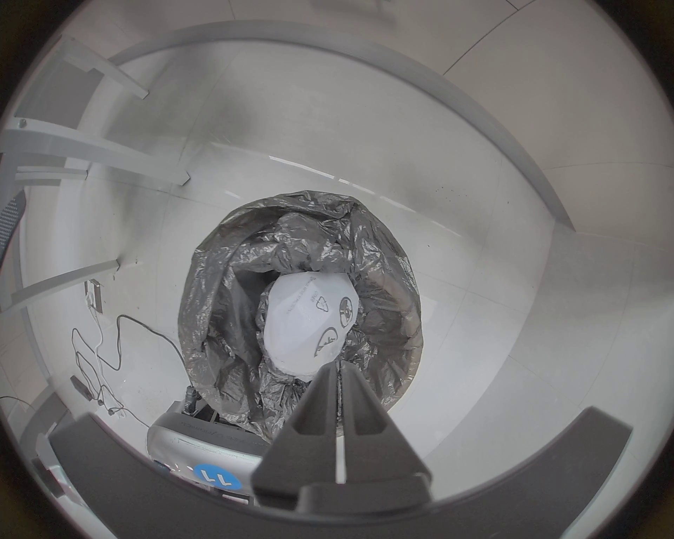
### Is the point at [363, 116] farther from the camera than the point at [220, 275], or is it the other way around?
The point at [363, 116]

### Say which is nearer to the lens: the point at [227, 294] or the point at [441, 232].
The point at [227, 294]

### Which one is less deep in the scene, the point at [310, 286] or the point at [476, 148]?
The point at [310, 286]

### How much distance separates the camera from the point at [195, 158]?
Roughly 0.30 m

